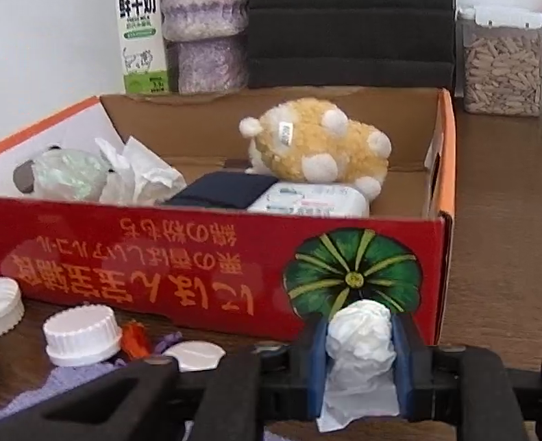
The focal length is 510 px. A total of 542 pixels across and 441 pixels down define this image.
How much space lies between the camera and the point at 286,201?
28.0 cm

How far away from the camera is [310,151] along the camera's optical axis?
297mm

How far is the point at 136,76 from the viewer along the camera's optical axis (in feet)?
2.377

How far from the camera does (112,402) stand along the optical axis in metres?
0.082

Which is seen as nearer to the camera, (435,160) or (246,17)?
(435,160)

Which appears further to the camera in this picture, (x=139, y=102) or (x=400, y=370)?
(x=139, y=102)

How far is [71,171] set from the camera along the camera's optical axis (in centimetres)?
34.7

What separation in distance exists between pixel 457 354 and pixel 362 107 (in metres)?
0.332

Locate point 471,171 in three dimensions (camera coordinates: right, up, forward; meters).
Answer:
(0.170, 0.042, 0.410)

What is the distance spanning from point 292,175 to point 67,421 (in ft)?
0.791

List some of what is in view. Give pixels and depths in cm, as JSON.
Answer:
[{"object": "yellow plush toy", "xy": [317, 136], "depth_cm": 29.7}, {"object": "crumpled white tissue", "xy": [358, 333], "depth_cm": 11.6}, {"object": "red cardboard box", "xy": [118, 257], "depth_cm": 24.6}]

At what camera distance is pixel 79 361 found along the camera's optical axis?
0.225m

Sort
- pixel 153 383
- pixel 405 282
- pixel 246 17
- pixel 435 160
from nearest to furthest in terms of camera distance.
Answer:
pixel 153 383 < pixel 405 282 < pixel 435 160 < pixel 246 17

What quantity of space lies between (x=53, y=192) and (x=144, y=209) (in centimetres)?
15.1

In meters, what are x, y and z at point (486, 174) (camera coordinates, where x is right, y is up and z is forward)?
(0.180, 0.038, 0.398)

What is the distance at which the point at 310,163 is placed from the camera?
298mm

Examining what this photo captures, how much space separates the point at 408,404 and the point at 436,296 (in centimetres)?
12.4

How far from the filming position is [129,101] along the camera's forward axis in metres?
0.470
